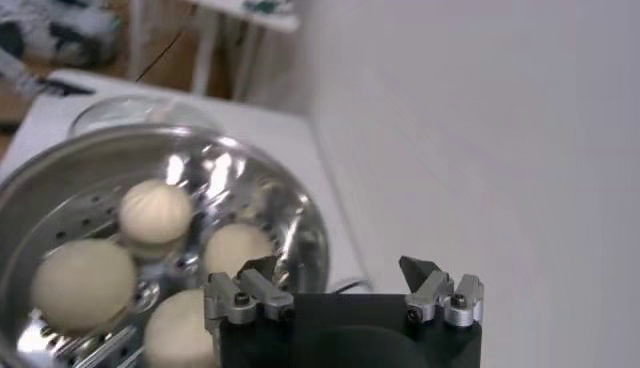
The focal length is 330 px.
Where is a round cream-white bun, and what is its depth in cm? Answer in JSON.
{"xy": [83, 285], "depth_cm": 26.8}
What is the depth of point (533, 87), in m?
0.382
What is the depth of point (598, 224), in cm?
31.4
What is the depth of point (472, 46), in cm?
46.8
